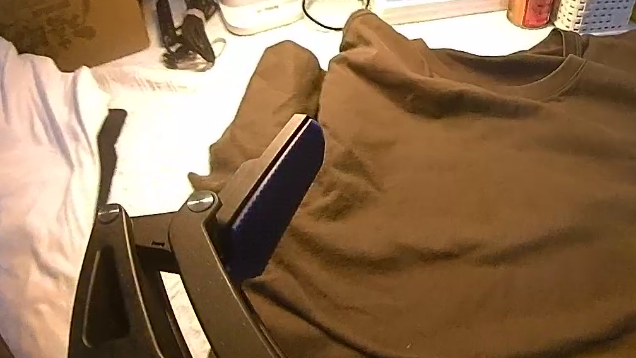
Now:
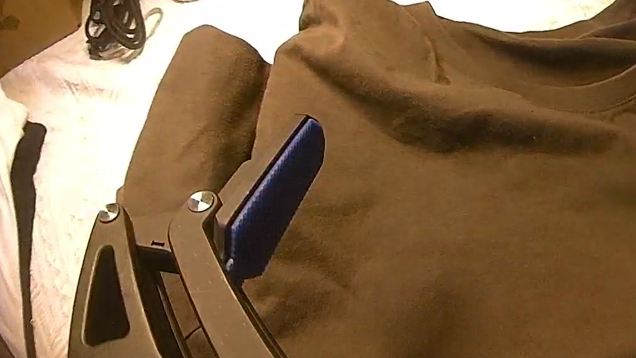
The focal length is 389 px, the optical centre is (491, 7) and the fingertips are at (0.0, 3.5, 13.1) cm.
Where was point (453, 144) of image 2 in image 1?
[442, 112]
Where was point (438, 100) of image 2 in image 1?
[433, 84]
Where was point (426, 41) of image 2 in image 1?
[422, 58]
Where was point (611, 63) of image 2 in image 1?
[540, 71]
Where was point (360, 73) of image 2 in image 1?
[386, 71]
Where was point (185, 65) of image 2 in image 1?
[272, 64]
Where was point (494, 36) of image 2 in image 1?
[465, 56]
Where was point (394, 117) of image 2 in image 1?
[407, 95]
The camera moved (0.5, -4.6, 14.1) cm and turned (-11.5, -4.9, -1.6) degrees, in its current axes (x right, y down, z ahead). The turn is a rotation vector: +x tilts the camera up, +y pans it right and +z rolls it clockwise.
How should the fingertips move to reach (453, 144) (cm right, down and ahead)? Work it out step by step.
Same point in image 1: (442, 112)
Lens distortion: small
With the camera's turn undone = (442, 112) rotated by (11.5, 4.9, 1.6) degrees = (475, 30)
Shift in y = 30 - 144 = -114 px
Pixels from centre = 30 - 7 = 23 px
Depth = (focal length * move down - pixels from centre * move ahead) / shift = (389 * (-4.6) - 23 * 14.1) / (-114) = (-1789.4 - 324.3) / (-114) = -2113.7 / (-114) = 18.5 cm
Right of the camera ~ -1.9 cm
Down from the camera ~ 6.9 cm
From the fingertips = (right, down, depth) - fingertips = (-1.9, 6.9, 18.5) - (0.0, 3.5, 13.1) = (-1.9, 3.4, 5.4) cm
Between the fingers? no
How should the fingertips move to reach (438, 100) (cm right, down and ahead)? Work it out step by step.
Same point in image 1: (433, 84)
Lens distortion: small
With the camera's turn undone = (433, 84) rotated by (11.5, 4.9, 1.6) degrees = (467, 3)
Shift in y = 3 - 100 = -97 px
Pixels from centre = 3 - 7 = -4 px
Depth = (focal length * move down - pixels from centre * move ahead) / shift = (389 * (-4.6) - (-4) * 14.1) / (-97) = (-1789.4 - (-56.4)) / (-97) = -1733 / (-97) = 17.9 cm
Right of the camera ~ -2.5 cm
Down from the camera ~ 4.4 cm
From the fingertips = (right, down, depth) - fingertips = (-2.5, 4.4, 17.9) - (0.0, 3.5, 13.1) = (-2.5, 0.9, 4.8) cm
Between the fingers? no
